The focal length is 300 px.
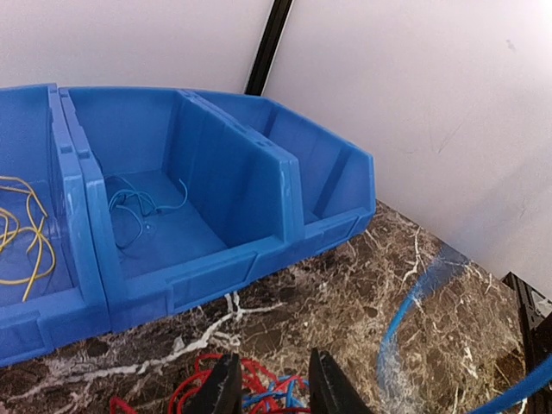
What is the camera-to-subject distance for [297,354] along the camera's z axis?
0.212m

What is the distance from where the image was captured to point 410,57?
1.594 ft

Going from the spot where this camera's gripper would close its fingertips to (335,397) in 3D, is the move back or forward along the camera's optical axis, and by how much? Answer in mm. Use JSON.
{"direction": "back", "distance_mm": 29}

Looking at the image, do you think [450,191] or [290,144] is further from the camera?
[450,191]

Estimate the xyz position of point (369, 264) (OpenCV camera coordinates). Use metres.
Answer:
(0.124, 0.069, 0.347)

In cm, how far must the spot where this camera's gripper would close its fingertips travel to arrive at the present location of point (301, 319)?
16.1

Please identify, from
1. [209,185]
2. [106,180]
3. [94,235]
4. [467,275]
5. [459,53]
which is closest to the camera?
[94,235]

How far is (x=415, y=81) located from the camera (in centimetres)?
49.5

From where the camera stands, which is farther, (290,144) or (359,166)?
(290,144)

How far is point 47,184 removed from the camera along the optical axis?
0.264 m

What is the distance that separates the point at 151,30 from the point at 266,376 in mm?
523

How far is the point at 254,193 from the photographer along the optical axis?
25.1cm

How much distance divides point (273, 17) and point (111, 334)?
2.305ft

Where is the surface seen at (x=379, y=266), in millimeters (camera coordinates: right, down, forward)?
(138, 72, 349)

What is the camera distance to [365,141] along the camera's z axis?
1.942 ft

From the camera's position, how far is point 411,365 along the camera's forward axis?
0.225 metres

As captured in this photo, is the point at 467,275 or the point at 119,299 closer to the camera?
the point at 119,299

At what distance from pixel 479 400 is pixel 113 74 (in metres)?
0.662

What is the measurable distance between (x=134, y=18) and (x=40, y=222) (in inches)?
14.21

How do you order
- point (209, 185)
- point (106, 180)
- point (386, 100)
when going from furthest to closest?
point (386, 100) > point (106, 180) > point (209, 185)

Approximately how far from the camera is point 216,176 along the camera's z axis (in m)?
0.286

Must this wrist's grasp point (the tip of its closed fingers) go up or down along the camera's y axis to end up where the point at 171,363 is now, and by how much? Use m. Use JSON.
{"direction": "down", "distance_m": 0.051}

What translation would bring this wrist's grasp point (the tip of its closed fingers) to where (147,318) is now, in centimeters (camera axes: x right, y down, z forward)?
(-8.0, 1.6, 7.7)

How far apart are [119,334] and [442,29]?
665 mm

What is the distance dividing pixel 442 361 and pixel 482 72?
1.631 ft

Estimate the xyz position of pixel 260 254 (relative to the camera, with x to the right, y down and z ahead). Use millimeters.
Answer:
(-6, 34, 218)

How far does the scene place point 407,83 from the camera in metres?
0.505
